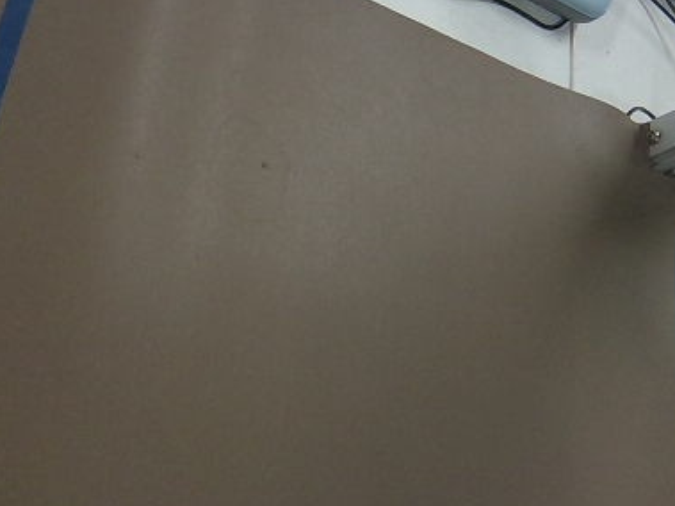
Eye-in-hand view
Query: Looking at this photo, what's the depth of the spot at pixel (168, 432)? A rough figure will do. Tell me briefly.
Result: The estimated depth of the spot at pixel (168, 432) from the camera is 0.33 meters.
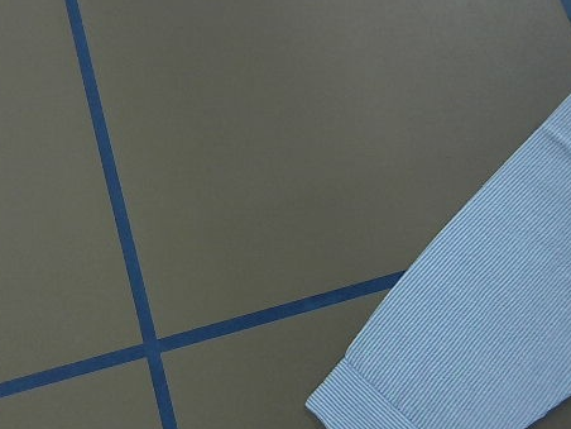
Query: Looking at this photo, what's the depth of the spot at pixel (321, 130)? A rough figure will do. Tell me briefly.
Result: The estimated depth of the spot at pixel (321, 130) from the camera is 0.47 meters.
